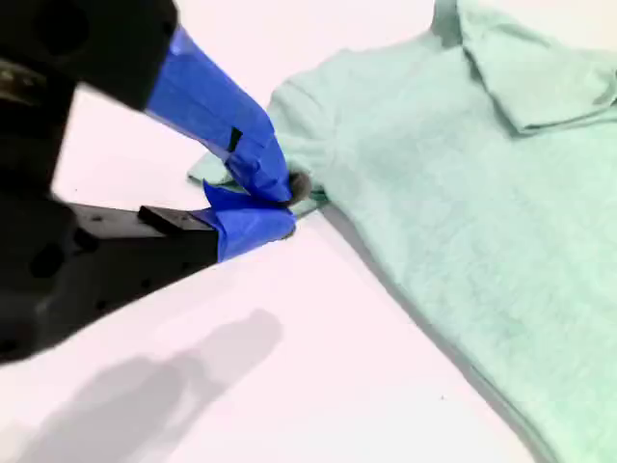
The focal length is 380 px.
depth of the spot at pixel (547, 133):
25.1 centimetres
